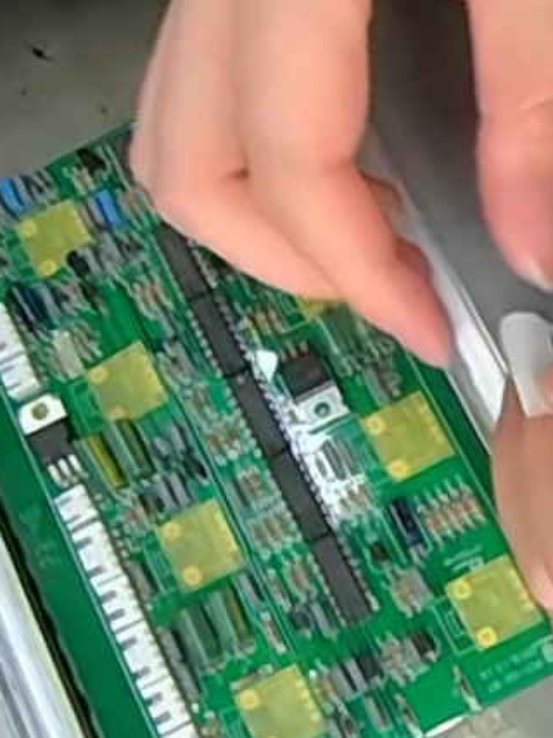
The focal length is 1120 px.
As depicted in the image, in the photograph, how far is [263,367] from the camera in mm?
247

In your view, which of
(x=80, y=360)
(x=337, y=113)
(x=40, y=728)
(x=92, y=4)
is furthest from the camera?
(x=92, y=4)

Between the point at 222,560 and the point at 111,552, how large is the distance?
2.3 cm

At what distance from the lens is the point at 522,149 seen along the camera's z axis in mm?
177

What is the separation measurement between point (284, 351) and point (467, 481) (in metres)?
0.05

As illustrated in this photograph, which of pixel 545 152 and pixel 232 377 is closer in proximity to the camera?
pixel 545 152

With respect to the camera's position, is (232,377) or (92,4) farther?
(92,4)

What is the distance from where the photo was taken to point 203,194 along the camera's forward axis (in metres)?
0.19

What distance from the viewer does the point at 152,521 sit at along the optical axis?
0.793ft

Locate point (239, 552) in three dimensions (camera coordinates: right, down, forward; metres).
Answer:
(-0.008, 0.040, 0.239)

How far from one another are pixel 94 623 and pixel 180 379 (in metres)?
0.06

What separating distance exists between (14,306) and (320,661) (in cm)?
10.5

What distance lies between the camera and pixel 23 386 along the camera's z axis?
25.3 centimetres

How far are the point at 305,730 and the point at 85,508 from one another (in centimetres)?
6.6

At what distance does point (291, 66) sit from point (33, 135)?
0.24m

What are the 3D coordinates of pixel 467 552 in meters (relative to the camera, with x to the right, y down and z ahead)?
(0.040, 0.039, 0.231)

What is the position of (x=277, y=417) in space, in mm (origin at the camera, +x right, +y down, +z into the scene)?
(0, 11, 243)

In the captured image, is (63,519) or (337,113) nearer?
(337,113)

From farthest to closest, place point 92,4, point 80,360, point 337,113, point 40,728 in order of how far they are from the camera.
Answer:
point 92,4, point 80,360, point 40,728, point 337,113

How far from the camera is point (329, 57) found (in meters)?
0.17

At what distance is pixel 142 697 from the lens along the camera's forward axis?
0.23 metres

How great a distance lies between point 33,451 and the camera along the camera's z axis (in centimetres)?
24.9

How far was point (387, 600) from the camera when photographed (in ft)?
0.76
